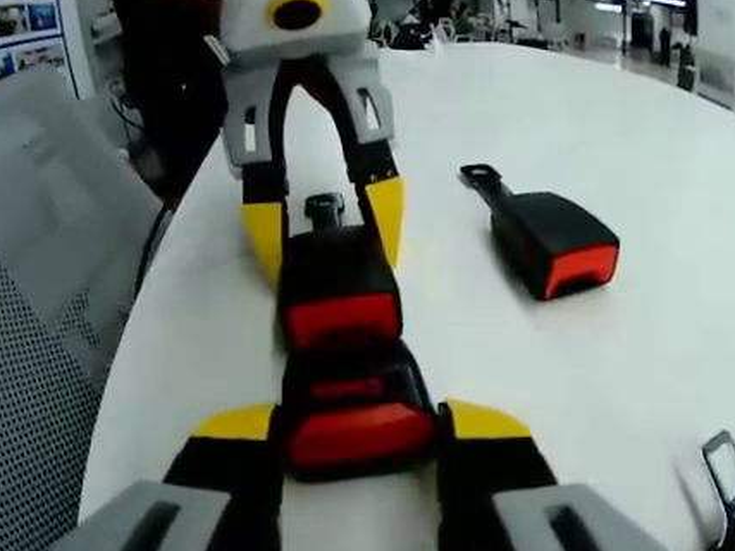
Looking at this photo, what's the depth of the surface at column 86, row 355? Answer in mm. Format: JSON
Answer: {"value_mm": 162}
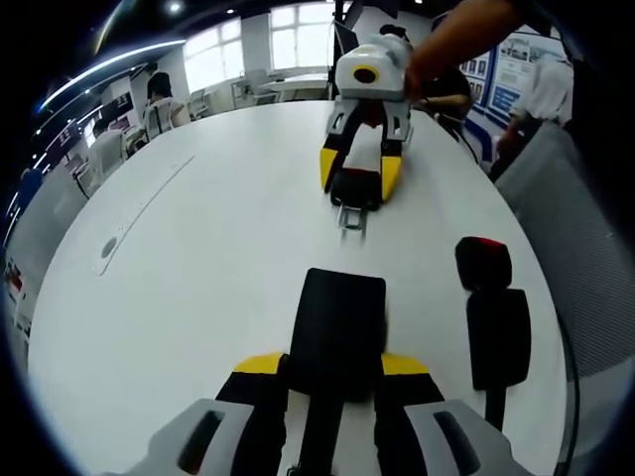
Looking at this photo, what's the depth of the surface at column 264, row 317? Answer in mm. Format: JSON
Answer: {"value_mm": 140}
